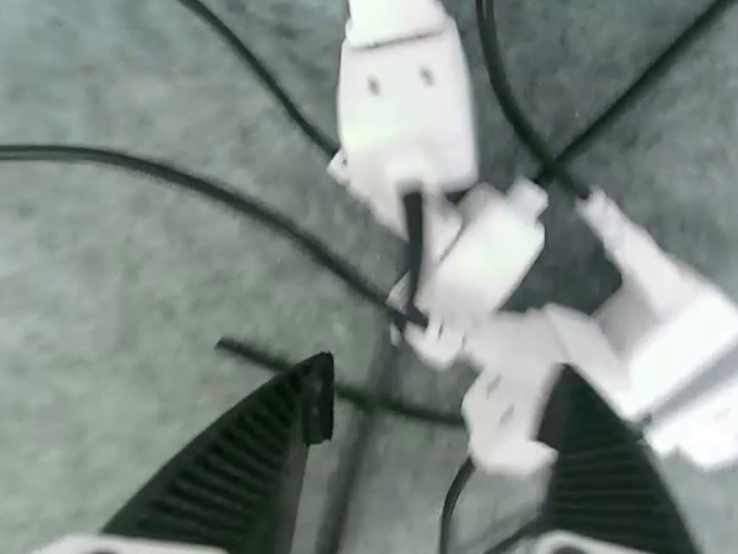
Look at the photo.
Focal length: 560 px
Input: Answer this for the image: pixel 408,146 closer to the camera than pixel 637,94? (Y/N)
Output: Y.
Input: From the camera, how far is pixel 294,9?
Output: 15.1 centimeters.
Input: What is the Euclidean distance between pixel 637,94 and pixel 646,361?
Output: 7.4 centimeters.
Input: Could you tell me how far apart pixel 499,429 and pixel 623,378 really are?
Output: 3.9 centimeters.
